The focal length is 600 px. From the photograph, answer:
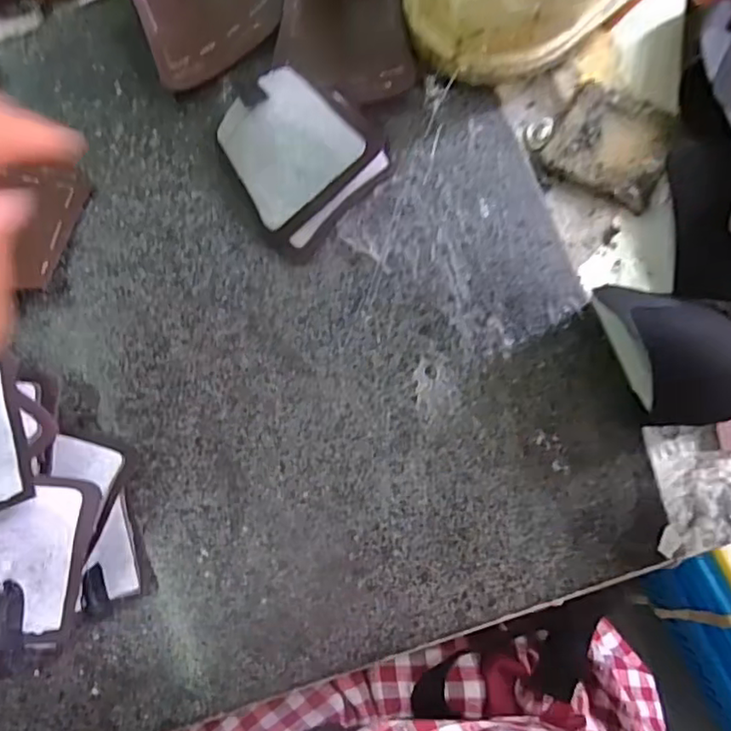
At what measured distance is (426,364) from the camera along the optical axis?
1.086ft

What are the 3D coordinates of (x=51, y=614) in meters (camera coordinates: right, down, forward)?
(-0.145, 0.115, 0.250)

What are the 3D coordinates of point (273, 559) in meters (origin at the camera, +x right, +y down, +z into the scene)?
(-0.050, 0.105, 0.309)

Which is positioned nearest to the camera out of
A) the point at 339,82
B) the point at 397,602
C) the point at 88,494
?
the point at 88,494

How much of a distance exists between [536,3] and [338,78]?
0.098 metres

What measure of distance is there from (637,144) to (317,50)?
18.0cm

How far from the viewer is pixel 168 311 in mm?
326

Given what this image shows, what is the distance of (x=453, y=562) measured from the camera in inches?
12.42

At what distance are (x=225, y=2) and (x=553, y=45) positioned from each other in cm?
17.1

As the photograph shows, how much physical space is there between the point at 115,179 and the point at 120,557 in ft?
0.681

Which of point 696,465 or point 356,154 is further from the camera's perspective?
point 696,465

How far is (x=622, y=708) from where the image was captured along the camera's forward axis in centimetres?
37.6

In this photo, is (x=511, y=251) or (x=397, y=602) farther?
(x=511, y=251)

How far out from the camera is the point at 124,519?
0.303m

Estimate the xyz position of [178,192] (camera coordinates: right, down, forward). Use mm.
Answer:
(-105, -93, 337)

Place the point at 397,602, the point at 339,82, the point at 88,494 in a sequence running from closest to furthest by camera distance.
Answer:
the point at 88,494
the point at 397,602
the point at 339,82

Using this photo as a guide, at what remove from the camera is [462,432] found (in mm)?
327

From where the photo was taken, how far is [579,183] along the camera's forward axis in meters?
0.366

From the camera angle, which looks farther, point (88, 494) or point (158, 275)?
point (158, 275)

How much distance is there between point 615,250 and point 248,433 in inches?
8.95

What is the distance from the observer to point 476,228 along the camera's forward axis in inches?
13.55

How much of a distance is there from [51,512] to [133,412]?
2.75 inches

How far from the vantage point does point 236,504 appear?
0.313 m
